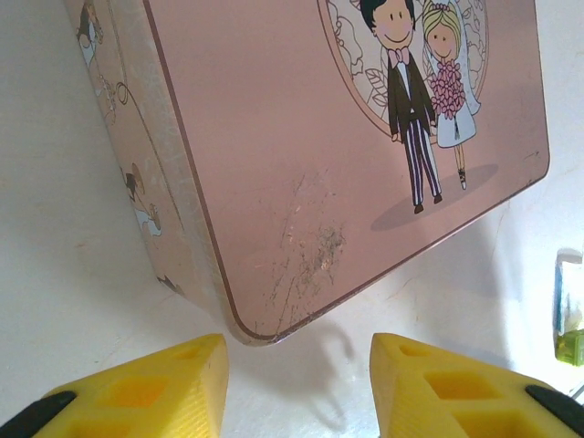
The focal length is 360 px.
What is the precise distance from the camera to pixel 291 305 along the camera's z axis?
0.379 ft

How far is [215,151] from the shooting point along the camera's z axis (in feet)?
0.324

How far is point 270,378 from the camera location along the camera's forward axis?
0.213 meters

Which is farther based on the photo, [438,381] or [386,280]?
[386,280]

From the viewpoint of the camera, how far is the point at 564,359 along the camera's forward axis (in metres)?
0.482

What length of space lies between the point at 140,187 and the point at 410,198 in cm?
11.1

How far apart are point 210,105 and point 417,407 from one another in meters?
0.085

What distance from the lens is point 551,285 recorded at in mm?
470

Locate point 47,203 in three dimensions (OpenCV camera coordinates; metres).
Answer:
(-0.100, -0.006, 0.145)

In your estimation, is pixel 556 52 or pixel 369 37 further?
pixel 556 52

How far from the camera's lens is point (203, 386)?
0.073 m

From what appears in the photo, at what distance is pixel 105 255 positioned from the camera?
0.158 metres

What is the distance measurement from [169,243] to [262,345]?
5.2cm

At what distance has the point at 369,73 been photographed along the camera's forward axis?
13.4cm

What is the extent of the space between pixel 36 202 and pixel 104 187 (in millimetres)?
26

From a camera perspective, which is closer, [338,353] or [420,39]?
[420,39]

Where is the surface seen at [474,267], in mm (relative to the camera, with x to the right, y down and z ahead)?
(179, 49, 351)

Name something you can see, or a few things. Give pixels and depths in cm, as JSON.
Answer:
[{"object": "pink box", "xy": [347, 155], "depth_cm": 12.8}]
